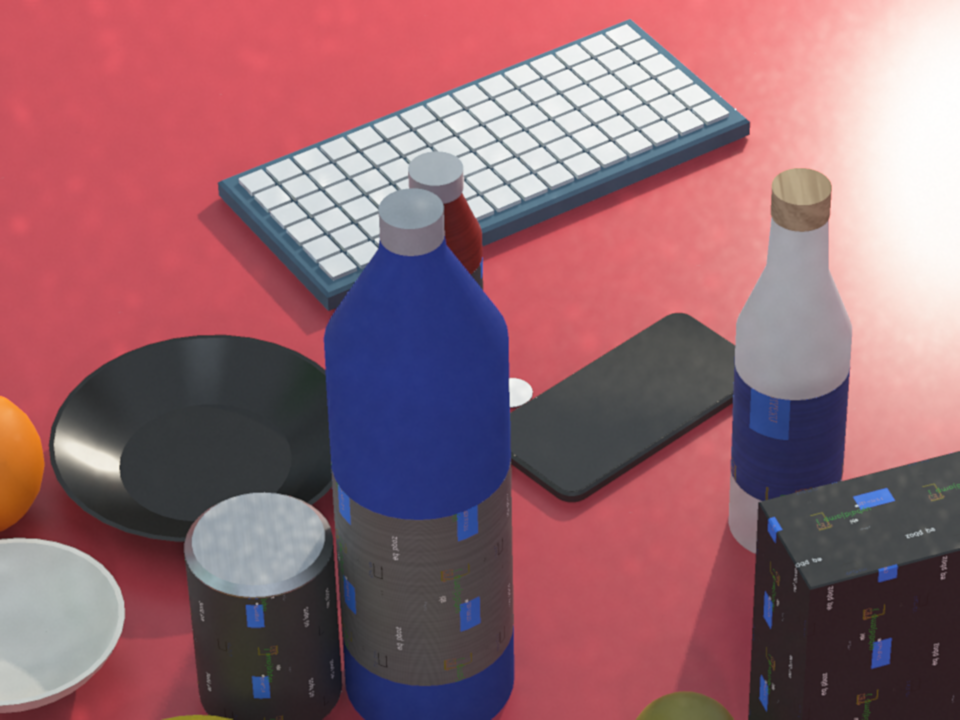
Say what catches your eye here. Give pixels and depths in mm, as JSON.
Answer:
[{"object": "bottle", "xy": [790, 360], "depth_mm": 1794}, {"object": "can", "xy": [264, 609], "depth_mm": 1728}]

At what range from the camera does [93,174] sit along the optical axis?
2.15 metres

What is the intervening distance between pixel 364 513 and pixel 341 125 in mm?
530

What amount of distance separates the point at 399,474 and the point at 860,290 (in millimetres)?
471

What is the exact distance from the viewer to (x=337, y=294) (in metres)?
2.04

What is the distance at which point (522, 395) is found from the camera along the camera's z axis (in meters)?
1.99

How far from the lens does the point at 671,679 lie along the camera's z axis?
1821mm

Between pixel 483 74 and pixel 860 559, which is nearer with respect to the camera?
pixel 860 559

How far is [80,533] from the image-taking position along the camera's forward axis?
1.91 metres

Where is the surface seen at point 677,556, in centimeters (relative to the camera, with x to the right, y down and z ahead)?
(10.6, 10.5, 188.9)

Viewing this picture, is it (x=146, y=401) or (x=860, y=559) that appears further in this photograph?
(x=146, y=401)

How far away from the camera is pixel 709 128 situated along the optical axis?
84.61 inches

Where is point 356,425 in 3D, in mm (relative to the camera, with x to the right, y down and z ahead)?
(-58, 31, 1664)

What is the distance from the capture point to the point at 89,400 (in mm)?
1963

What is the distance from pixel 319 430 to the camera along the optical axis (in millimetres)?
1951

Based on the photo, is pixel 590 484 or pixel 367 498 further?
pixel 590 484

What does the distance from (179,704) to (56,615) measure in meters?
0.09

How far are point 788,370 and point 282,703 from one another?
0.31 metres
